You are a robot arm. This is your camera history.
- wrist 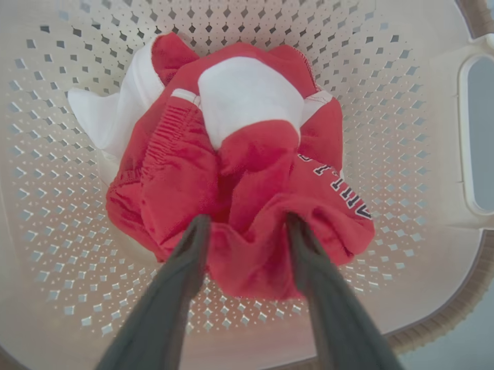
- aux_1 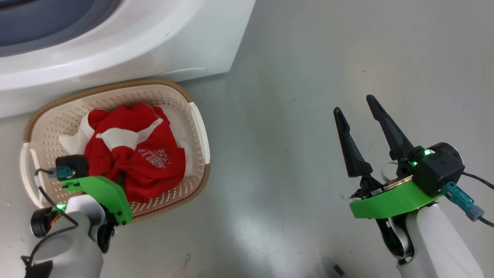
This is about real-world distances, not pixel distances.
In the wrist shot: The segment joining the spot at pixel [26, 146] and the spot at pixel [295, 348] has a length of 22.3 centimeters.
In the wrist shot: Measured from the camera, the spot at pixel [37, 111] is 17.6 centimeters away.
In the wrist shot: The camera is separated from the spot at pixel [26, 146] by 17.3 centimeters.
